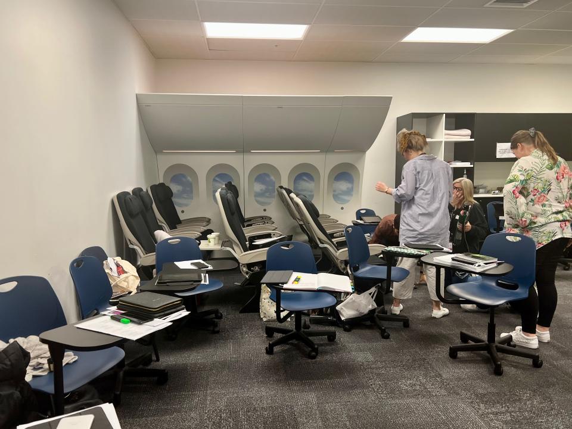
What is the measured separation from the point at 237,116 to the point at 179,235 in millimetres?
1894

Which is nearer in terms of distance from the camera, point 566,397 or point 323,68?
point 566,397

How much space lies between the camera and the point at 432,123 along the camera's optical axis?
6.52 meters

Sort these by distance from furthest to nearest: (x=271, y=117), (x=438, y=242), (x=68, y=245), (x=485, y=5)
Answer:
(x=271, y=117) → (x=485, y=5) → (x=438, y=242) → (x=68, y=245)

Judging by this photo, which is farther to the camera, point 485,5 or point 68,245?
point 485,5

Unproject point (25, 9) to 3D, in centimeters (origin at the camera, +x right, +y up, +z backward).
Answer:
(-155, 122, -234)

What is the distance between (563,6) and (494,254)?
3145mm

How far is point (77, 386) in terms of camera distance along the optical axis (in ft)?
6.05

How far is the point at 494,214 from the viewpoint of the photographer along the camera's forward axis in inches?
231

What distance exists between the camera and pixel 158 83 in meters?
6.31

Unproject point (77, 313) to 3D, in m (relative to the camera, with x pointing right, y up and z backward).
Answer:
(-1.67, -0.79, -3.15)

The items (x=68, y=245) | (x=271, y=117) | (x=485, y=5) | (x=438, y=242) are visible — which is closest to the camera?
(x=68, y=245)

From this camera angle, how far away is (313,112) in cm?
525

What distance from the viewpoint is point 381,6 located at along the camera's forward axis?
423 cm

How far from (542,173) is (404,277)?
1.35 m

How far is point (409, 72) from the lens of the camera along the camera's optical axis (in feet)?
22.1

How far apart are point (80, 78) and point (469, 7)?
4006 mm

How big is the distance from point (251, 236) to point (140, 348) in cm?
196

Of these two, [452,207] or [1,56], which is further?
[452,207]

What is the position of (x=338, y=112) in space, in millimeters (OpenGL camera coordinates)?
(707, 1370, -5270)

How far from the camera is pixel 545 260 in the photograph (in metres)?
2.96

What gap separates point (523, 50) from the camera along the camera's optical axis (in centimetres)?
602

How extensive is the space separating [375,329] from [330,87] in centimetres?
443
